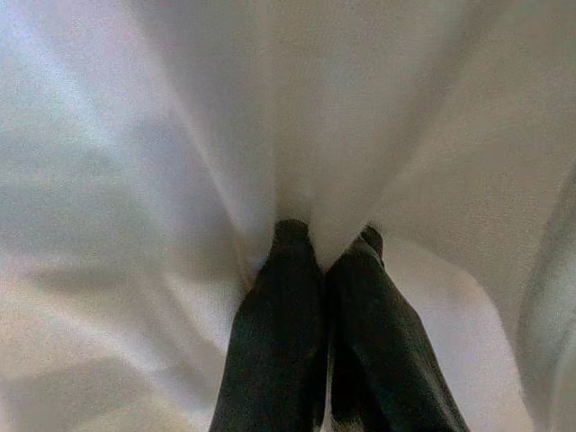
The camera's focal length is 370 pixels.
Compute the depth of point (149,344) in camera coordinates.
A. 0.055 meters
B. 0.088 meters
B.
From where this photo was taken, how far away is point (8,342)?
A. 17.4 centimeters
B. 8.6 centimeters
B.
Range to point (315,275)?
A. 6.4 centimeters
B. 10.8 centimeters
A.
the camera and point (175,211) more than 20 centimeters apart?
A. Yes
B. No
B.
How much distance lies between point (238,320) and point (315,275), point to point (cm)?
1.5 centimeters.
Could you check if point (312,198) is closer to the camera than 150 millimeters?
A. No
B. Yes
B.
